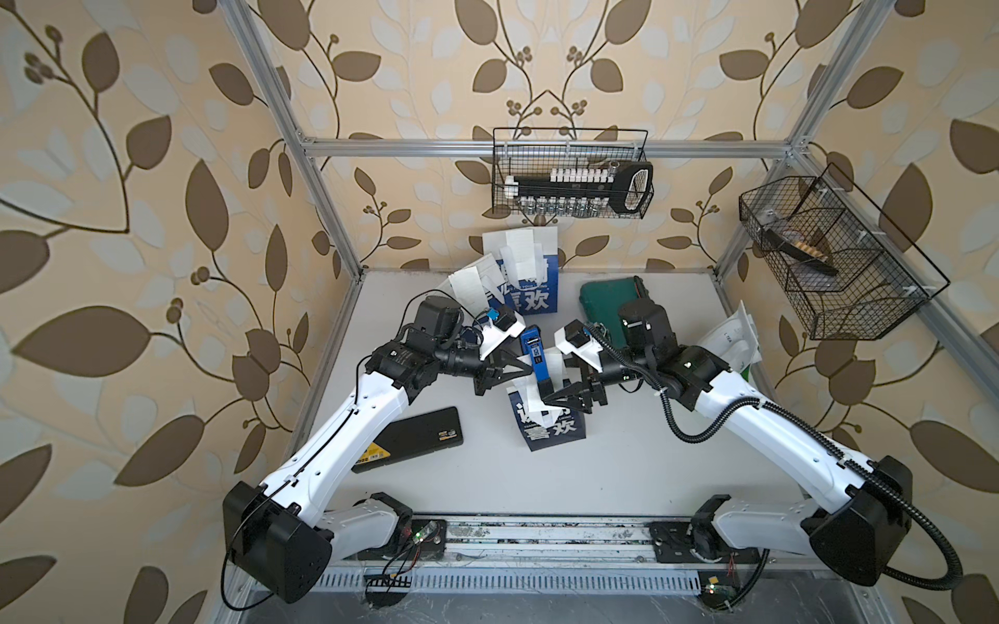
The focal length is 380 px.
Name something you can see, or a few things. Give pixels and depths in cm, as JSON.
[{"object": "large blue white tote bag", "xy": [529, 297], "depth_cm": 106.4}, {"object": "black socket tool set", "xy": [628, 187], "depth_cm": 85.5}, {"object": "dark brush in basket", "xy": [807, 252], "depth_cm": 76.5}]
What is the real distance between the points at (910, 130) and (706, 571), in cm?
87.8
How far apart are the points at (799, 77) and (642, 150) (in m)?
0.344
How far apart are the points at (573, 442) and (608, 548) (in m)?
0.206
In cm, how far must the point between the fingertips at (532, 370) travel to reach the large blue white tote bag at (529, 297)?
40.9
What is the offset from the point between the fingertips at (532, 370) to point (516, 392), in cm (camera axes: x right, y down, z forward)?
-2.7, 5.1, 5.0
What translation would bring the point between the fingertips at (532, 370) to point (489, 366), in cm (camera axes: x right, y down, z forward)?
-7.1, -1.8, -7.8
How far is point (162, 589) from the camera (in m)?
0.611
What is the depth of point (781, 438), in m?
0.453
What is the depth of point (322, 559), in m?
0.440
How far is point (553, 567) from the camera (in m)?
0.730
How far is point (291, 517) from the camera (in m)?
0.388
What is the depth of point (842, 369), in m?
0.816
